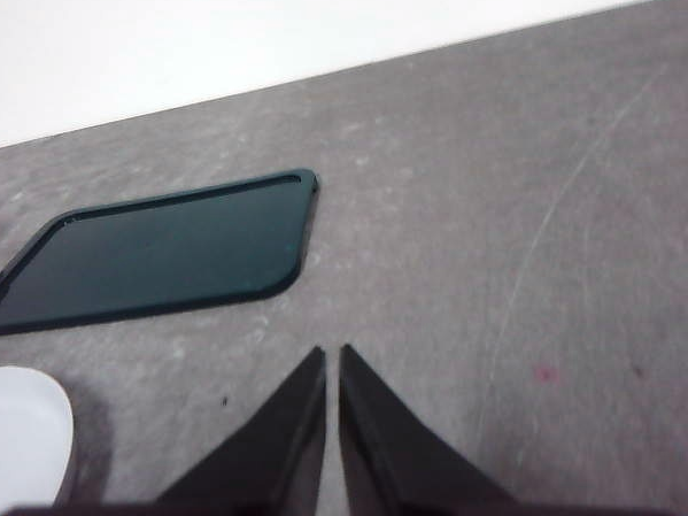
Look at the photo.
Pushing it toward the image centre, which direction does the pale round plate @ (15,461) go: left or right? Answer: right
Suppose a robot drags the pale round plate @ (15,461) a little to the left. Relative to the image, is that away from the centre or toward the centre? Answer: away from the centre
